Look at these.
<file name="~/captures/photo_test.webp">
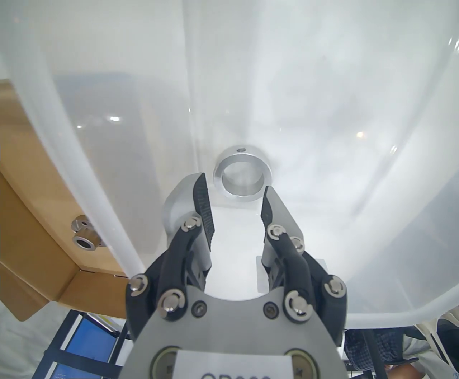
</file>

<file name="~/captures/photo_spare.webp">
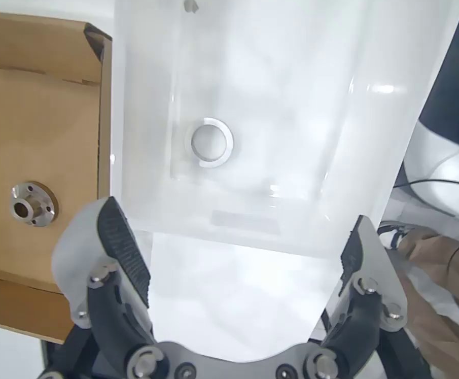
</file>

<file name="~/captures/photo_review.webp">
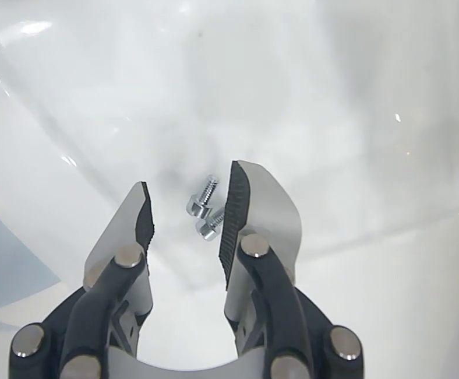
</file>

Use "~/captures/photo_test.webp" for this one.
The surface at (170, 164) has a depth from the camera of 155 millimeters.
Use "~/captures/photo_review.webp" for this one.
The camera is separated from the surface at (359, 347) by 70 millimeters.
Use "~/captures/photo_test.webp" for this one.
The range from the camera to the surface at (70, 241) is 252 millimeters.
